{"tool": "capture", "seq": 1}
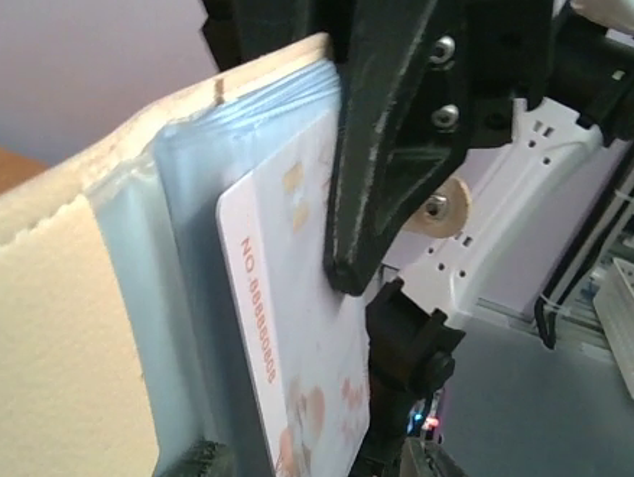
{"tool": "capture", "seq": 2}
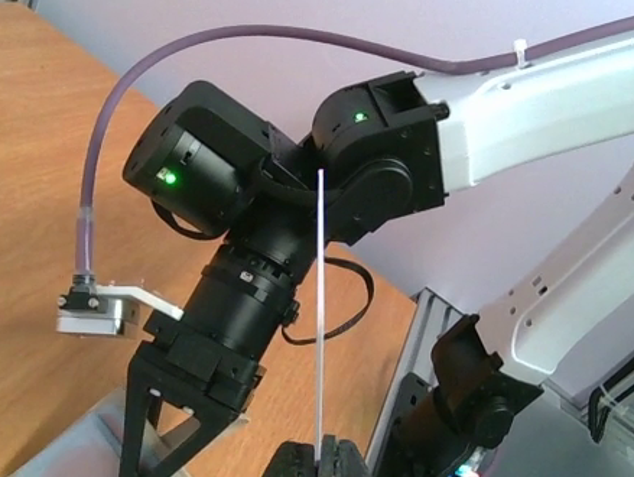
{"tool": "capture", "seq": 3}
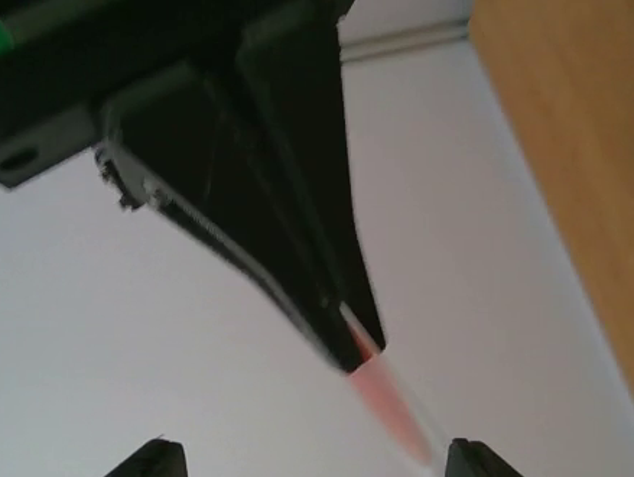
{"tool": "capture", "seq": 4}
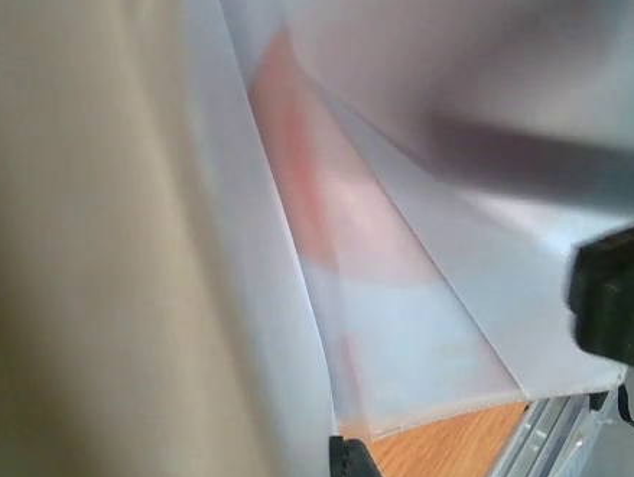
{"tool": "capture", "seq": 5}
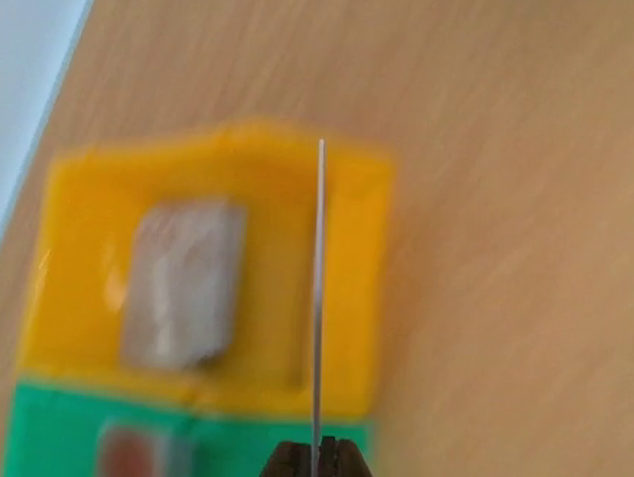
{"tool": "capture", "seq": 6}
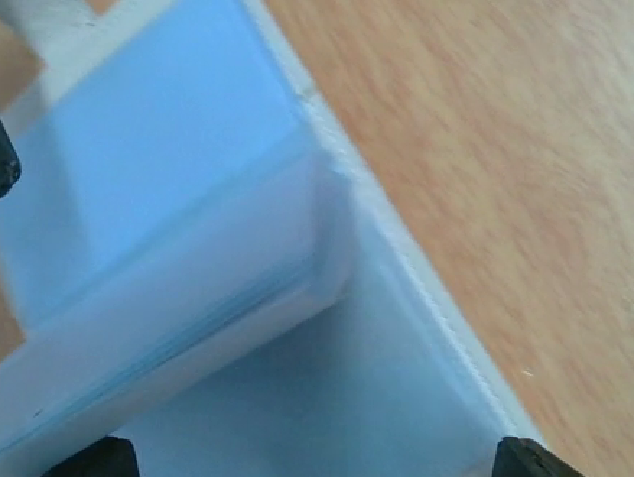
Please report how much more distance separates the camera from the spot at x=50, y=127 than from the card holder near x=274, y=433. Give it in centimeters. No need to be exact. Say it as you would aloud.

four centimetres

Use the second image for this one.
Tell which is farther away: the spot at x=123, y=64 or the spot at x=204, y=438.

the spot at x=123, y=64

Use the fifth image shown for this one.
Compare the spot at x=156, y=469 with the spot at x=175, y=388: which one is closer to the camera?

the spot at x=175, y=388

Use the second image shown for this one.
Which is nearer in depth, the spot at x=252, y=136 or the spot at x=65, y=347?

the spot at x=252, y=136

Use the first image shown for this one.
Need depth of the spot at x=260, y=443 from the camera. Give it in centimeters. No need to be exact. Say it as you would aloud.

ten centimetres

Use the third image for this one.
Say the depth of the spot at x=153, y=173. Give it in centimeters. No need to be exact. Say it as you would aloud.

ten centimetres

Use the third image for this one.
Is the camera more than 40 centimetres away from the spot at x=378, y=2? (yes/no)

yes

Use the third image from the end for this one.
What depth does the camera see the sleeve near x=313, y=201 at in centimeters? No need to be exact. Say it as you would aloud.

nine centimetres

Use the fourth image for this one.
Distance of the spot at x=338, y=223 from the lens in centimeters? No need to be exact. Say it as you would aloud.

ten centimetres

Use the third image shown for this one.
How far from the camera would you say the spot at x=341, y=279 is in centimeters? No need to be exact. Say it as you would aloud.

twelve centimetres

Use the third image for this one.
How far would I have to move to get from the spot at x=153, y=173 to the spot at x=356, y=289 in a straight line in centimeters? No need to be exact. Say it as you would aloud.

five centimetres

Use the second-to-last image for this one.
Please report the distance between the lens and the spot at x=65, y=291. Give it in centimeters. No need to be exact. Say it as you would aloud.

thirty-one centimetres

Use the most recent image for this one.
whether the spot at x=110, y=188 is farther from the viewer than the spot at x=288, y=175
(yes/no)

yes

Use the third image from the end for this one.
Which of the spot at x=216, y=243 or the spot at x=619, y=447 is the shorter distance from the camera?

the spot at x=216, y=243

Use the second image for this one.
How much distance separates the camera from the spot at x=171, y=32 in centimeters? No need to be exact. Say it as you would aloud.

seventy-eight centimetres

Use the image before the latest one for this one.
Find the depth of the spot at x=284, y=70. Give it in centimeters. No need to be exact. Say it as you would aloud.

thirty-four centimetres

